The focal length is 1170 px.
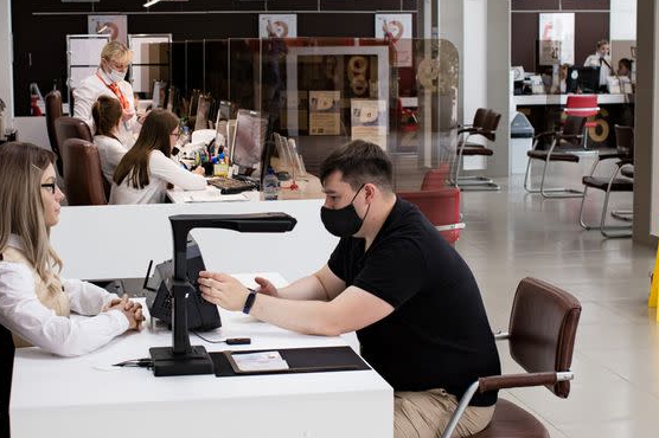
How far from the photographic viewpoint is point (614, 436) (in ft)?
15.2

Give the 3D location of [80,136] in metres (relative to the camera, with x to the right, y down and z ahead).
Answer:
(-1.86, -0.61, 8.62)

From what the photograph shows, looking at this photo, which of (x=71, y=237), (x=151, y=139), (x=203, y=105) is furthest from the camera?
(x=203, y=105)

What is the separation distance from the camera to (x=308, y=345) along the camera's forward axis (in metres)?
3.10

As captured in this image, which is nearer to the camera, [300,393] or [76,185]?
[300,393]

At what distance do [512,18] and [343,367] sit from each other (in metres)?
20.0

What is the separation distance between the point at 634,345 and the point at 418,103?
224 cm

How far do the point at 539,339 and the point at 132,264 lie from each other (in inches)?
94.8

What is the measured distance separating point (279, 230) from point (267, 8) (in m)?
19.8

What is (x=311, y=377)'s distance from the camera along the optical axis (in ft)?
9.10

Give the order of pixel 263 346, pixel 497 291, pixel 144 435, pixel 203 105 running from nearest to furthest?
pixel 144 435 → pixel 263 346 → pixel 497 291 → pixel 203 105

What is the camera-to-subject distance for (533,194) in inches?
504

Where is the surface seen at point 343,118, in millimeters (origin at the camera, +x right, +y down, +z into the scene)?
(81, -600, 6994)

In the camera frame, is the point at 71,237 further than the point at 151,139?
No

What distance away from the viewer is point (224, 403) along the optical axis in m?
2.61

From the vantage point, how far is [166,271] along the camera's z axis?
3295 mm

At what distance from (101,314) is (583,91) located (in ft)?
48.3

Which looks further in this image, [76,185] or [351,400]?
[76,185]

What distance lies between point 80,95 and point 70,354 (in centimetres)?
718

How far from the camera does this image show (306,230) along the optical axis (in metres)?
5.44

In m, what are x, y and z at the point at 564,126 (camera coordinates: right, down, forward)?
(2.66, -1.05, 13.29)

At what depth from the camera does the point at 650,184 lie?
9259mm

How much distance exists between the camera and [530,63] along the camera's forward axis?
2211cm
